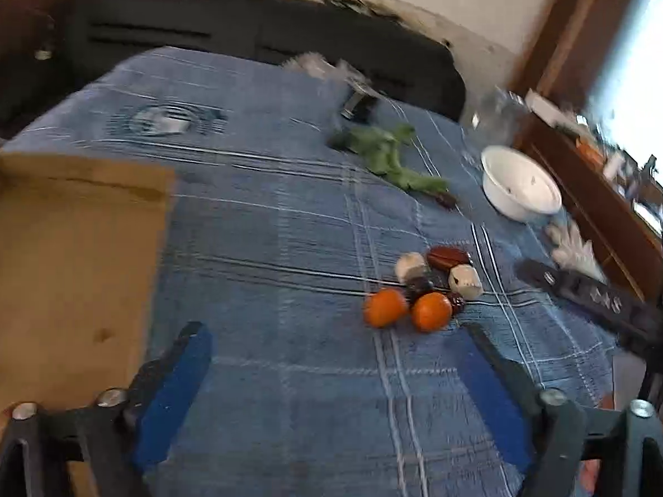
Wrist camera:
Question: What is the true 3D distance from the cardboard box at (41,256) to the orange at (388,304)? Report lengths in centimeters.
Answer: 27.2 centimeters

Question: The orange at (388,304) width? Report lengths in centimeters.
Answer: 3.5 centimeters

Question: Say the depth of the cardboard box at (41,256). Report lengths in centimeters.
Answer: 19.1 centimeters

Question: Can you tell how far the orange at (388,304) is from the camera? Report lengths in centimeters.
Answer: 25.0 centimeters

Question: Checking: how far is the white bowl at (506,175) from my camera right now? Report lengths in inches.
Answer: 20.4 inches

